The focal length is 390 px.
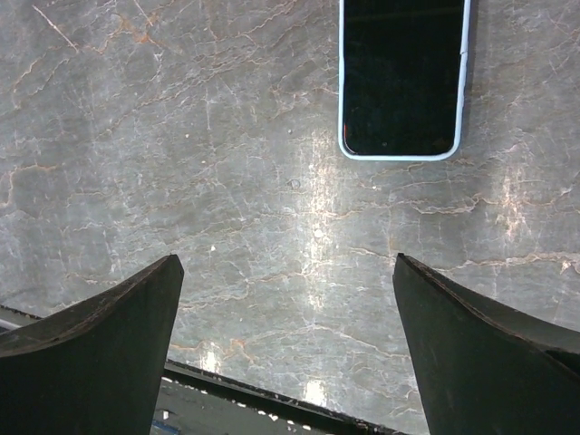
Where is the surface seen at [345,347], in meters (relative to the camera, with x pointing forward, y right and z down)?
(0.306, 0.044, 0.102)

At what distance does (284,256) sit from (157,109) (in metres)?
0.17

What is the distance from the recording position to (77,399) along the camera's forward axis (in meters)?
0.08

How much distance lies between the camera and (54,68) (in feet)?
1.21

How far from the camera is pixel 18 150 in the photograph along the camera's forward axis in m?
0.42

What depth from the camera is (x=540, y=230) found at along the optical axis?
23.5 cm

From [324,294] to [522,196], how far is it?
15.1 centimetres

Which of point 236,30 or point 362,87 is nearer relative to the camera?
point 362,87

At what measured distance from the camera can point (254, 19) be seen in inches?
11.06

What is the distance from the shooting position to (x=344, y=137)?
0.851 ft

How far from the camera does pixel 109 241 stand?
0.39m

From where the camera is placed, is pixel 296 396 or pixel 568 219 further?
pixel 296 396

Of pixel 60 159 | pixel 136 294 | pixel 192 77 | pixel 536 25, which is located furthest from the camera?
pixel 60 159

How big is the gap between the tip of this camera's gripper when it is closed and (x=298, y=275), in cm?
16.3

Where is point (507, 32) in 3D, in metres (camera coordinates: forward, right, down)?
(0.221, 0.125, -0.106)

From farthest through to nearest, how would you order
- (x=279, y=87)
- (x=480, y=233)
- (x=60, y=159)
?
(x=60, y=159) > (x=279, y=87) > (x=480, y=233)

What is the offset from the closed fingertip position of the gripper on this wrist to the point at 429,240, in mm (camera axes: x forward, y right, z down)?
(114, 95, -2)

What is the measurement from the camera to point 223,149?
1.028 feet

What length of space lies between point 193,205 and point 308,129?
0.12 metres

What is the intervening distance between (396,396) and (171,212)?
240 mm

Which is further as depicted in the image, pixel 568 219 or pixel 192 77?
pixel 192 77

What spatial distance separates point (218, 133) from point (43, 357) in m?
0.26

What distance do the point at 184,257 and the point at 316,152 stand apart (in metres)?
0.16

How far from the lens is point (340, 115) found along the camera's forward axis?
0.844 ft

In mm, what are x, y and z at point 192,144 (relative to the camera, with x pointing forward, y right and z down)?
(324, -81, -60)

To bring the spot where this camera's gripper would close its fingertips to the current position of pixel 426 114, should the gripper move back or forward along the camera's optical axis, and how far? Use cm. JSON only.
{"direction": "forward", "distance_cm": 8.8}

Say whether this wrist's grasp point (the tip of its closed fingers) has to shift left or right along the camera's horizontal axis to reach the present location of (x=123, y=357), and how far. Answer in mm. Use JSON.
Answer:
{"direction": "left", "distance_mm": 41}
